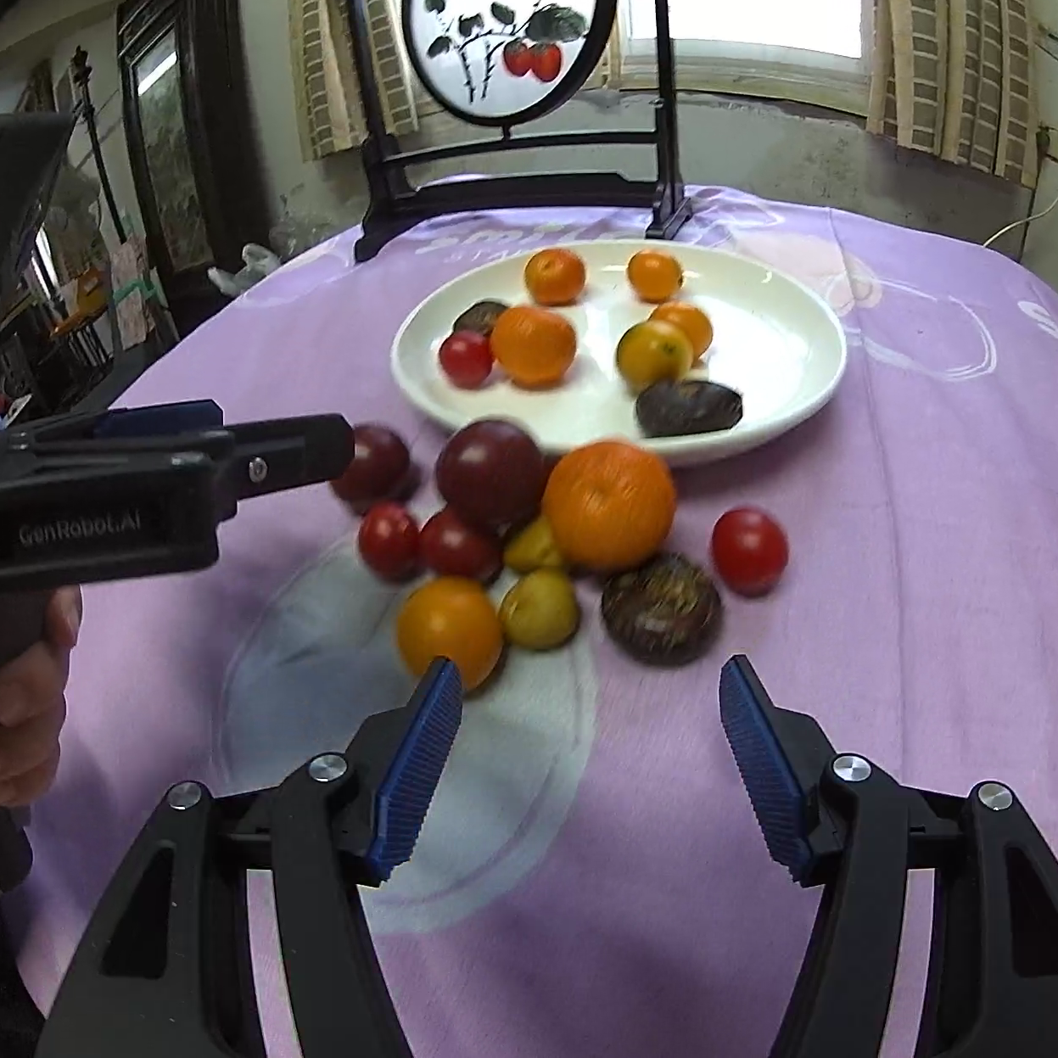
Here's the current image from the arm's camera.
Prompt: Shove the dark fruit at (x=660, y=606) away from the dark plum: does it go right or left in this picture?
Response: right

Prompt: To bring the dark fruit at (x=660, y=606) into the middle of the view after focusing on the yellow-orange fruit at (x=448, y=629), should I tell the operator to pan left or right?
Response: right

Prompt: If you cropped rows off the bottom of the photo one at a time, which of the dark plum or the yellow-orange fruit at (x=448, y=629) would disappear first?
Response: the yellow-orange fruit

Prompt: Which of the dark plum or the yellow-orange fruit at (x=448, y=629) leaves more empty space between itself and the bottom of the image?
Response: the dark plum

